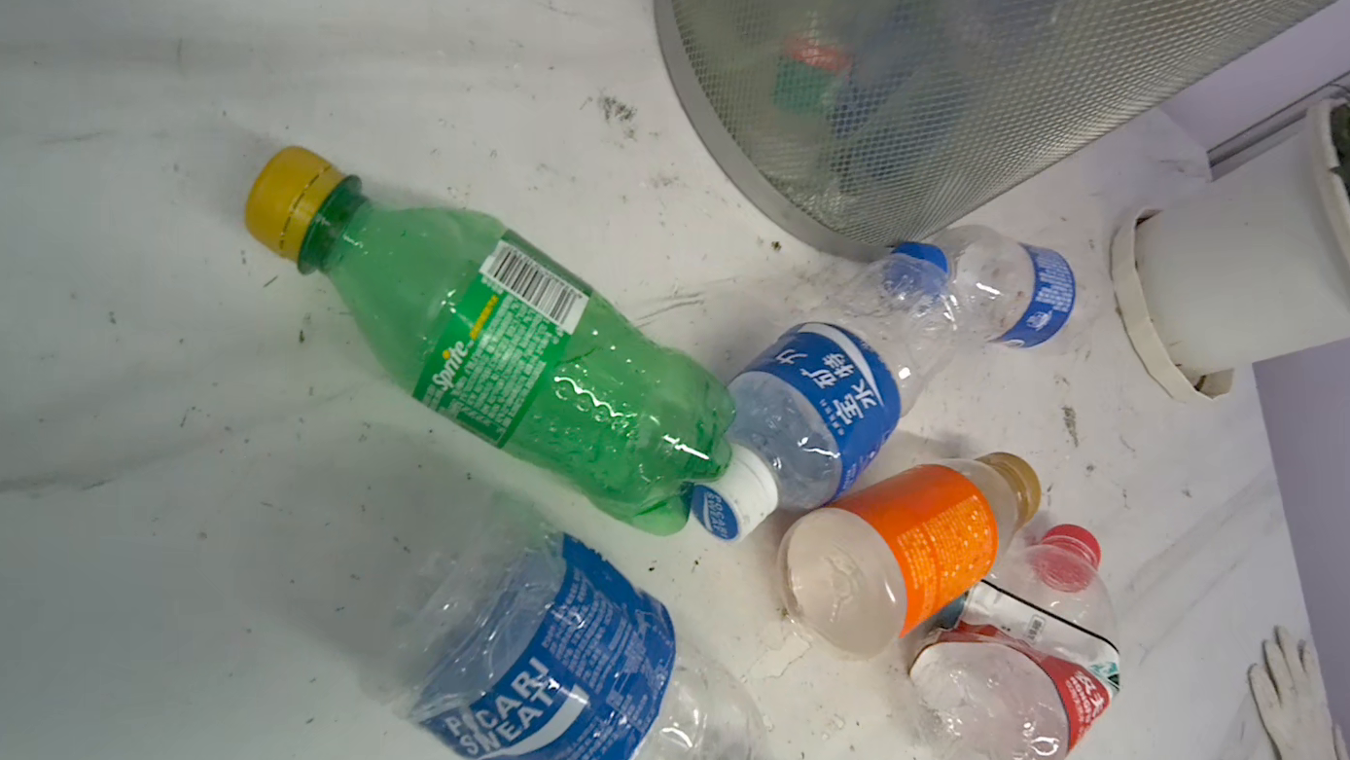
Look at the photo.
Operator: Starting at the green bottle at column 485, row 327 and applying the offset to the potted plant at column 1322, row 245 twice, on which side of the potted plant at column 1322, row 245 do you land, right or left?
Robot: Right.
Operator: From the camera's viewpoint, should the green bottle at column 485, row 327 be moved right or left to close the sideways gap to the potted plant at column 1322, row 245?
Robot: Right.
Operator: Does `assert z(the potted plant at column 1322, row 245) >= z(the green bottle at column 485, row 327)` pass, with z the distance along the camera's optical axis?
Robot: Yes.
